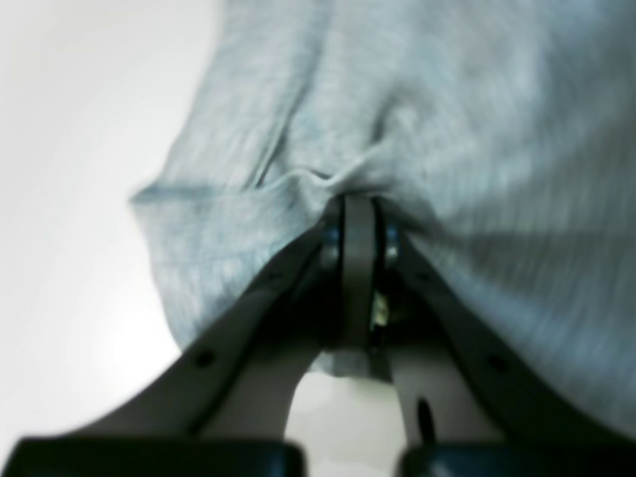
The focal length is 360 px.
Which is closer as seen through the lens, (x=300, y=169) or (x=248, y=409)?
(x=248, y=409)

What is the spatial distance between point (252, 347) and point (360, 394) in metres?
0.079

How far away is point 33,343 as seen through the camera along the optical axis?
0.150m

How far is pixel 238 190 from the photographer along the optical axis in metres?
0.129

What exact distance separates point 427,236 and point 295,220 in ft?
0.146

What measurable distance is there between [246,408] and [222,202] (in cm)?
7.9

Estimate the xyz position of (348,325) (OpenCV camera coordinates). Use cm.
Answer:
(0.9, 2.4, 9.9)

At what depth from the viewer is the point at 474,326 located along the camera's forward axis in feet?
0.226

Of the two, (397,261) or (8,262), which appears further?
(8,262)

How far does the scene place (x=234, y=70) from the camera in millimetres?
133

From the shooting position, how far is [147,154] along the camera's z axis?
140mm

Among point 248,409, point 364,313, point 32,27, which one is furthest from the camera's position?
point 32,27

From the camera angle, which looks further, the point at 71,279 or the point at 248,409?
the point at 71,279

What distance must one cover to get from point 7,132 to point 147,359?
0.100m

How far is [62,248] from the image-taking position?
0.146 m

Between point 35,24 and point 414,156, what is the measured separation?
0.480ft

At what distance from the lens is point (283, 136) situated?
12.9 cm

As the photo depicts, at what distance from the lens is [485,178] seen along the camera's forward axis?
0.116 m

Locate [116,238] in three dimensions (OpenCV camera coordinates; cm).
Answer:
(-7.4, 0.0, 14.2)

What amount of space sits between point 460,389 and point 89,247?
0.458 ft

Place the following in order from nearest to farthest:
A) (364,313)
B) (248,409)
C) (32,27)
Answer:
(248,409), (364,313), (32,27)

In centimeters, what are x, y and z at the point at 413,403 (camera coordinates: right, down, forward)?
(2.3, 4.0, 8.4)

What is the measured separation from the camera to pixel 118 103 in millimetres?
140
